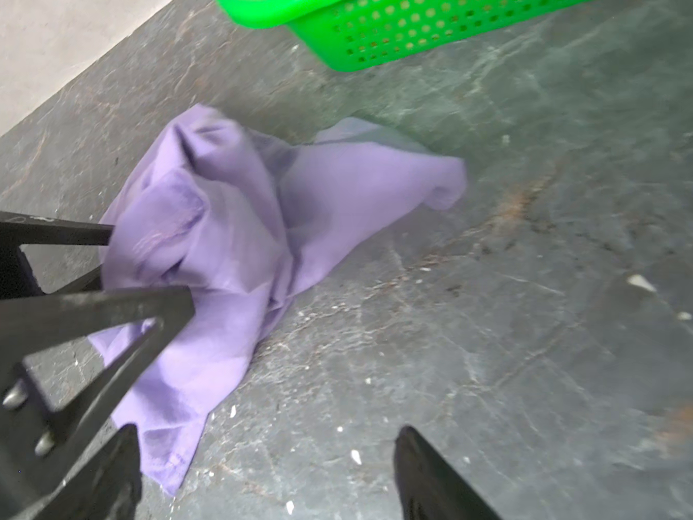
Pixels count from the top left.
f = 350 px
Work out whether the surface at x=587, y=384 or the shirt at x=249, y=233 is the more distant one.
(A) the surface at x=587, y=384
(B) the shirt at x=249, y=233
(A) the surface at x=587, y=384
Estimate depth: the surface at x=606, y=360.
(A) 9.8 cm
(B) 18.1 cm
(B) 18.1 cm
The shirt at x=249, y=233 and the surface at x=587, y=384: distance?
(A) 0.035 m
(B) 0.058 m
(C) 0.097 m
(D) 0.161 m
(D) 0.161 m
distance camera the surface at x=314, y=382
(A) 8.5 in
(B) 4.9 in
(A) 8.5 in
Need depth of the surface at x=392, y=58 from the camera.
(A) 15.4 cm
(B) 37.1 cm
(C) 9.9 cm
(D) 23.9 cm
(D) 23.9 cm
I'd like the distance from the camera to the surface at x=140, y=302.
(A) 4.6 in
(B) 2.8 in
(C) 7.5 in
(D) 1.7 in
(A) 4.6 in
